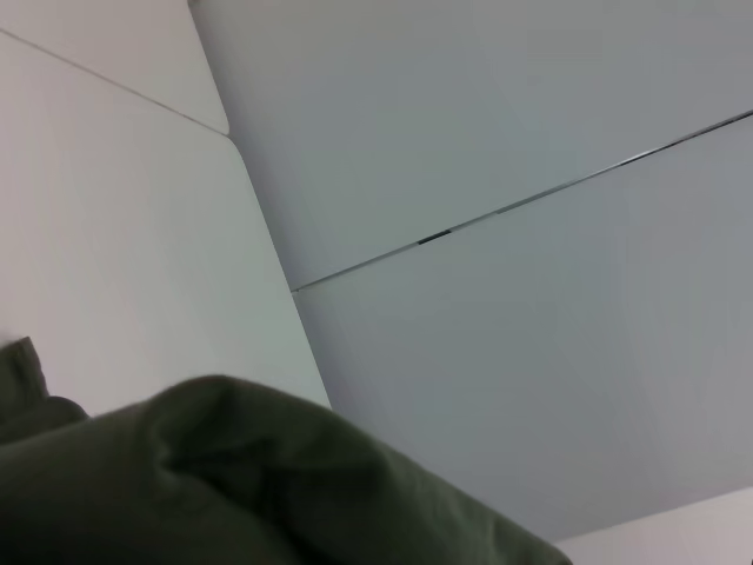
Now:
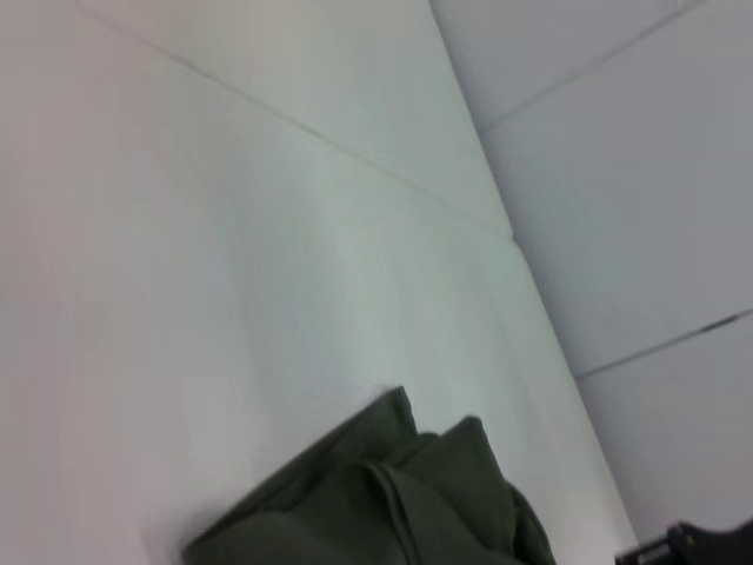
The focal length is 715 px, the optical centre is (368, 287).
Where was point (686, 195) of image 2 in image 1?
[413, 97]
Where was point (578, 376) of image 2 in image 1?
[297, 286]
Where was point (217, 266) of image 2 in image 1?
out of view
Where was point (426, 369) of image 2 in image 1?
[81, 312]
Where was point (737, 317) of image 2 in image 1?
[453, 229]
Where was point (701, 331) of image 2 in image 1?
[420, 242]
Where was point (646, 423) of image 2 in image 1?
[364, 335]
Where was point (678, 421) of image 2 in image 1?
[393, 333]
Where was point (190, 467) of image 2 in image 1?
out of view
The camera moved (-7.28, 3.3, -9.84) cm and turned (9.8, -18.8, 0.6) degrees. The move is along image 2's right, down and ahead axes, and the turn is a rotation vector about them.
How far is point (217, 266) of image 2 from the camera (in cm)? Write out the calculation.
In image 1: out of view, so can't triangulate
Estimated depth ≈ 41.4 cm
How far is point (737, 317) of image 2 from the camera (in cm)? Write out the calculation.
In image 1: (453, 229)
Lens distortion: small
Without the rotation = (453, 229) rotated by (-9.8, 18.8, -0.6) degrees = (711, 351)
Shift in y = 351 − 317 = 34 px
Pixels from centre = 351 − 287 = 64 px
Depth = (focal length × move down − pixels from centre × move ahead) / shift = (715 × 3.3 − 64 × (-9.84)) / 34 = (2359.5 − (-629.76)) / 34 = 2989.26 / 34 = 87.9 cm
